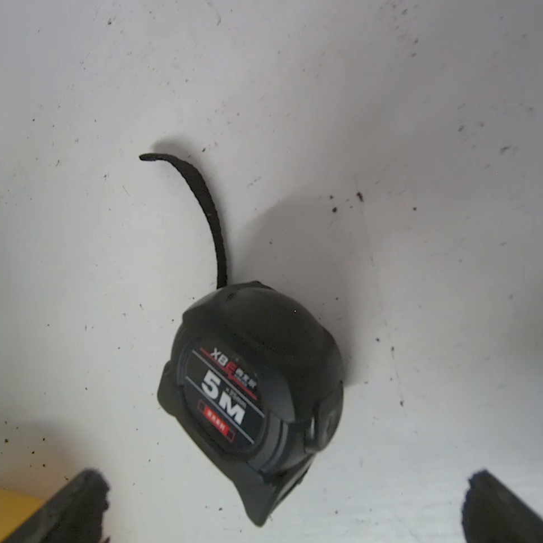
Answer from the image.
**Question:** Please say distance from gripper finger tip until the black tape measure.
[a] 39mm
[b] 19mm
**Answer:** a

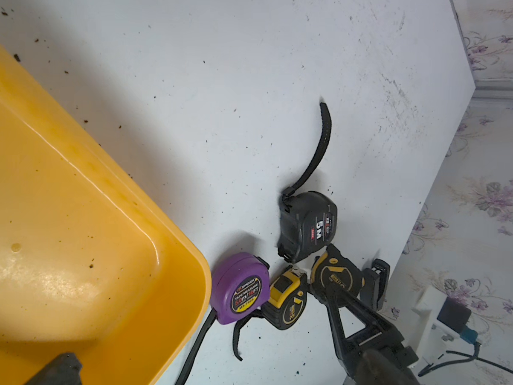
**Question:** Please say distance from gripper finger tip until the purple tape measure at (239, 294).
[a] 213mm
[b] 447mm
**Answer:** a

